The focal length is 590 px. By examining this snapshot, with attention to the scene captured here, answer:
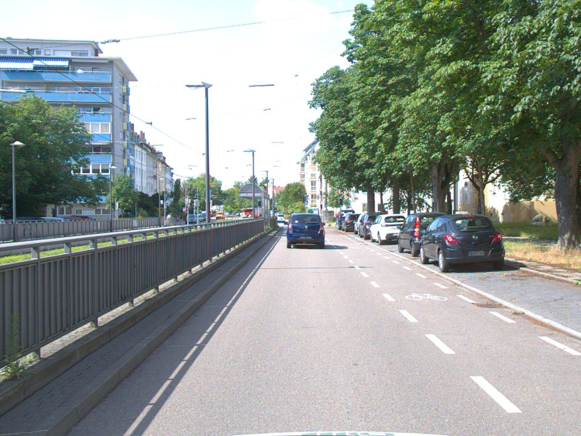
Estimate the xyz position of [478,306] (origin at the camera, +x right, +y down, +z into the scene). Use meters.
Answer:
(3.27, 1.46, 10.09)

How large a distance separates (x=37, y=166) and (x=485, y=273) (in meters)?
47.7

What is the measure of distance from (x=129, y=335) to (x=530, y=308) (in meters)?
6.55

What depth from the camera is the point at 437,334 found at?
761 centimetres

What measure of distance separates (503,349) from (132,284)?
187 inches

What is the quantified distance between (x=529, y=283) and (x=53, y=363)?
34.3ft

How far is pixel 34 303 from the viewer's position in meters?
5.01

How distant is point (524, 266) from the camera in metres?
15.4

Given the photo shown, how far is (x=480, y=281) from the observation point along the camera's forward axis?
1325cm

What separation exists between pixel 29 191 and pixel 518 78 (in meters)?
50.1

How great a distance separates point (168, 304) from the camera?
916cm

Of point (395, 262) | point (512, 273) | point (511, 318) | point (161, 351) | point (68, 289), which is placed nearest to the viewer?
point (68, 289)

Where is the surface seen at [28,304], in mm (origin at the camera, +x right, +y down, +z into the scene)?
(-2127, 667, 4870)

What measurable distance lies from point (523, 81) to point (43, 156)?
2038 inches

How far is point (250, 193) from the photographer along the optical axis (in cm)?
3836

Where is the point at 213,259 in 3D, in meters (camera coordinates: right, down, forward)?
(-1.99, 1.04, 15.32)

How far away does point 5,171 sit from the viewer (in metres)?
52.2

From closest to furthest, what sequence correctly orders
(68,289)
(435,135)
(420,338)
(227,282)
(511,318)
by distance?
(68,289)
(420,338)
(511,318)
(227,282)
(435,135)

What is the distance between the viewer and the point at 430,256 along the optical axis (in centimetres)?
1757

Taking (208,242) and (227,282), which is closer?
(227,282)

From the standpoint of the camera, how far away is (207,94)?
15.7 metres

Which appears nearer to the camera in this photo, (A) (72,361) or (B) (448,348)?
(A) (72,361)

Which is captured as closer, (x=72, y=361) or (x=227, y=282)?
(x=72, y=361)
